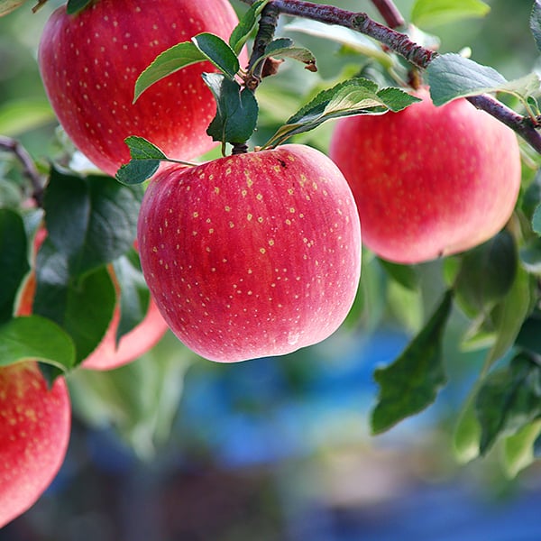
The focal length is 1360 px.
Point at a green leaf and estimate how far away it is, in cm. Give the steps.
Pixel: (343, 106)
Edges: (265, 144), (417, 97)
Span in pixels = sqrt((417 - 265)^2 + (144 - 97)^2) = 159 px
True span: about 5.9 cm
Distance from the camera = focal length * true span / span in pixels = 1360 * 5.9 / 159 = 50.5 cm
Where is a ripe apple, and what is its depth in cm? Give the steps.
Pixel: (251, 251)
Edges: (142, 270), (359, 231)
Span in pixels = sqrt((359 - 142)^2 + (270 - 231)^2) = 220 px
True span: about 8.6 cm
Distance from the camera = focal length * true span / span in pixels = 1360 * 8.6 / 220 = 53.2 cm
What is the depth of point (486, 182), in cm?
65.8
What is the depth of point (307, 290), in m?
0.537
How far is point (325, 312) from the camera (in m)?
0.549
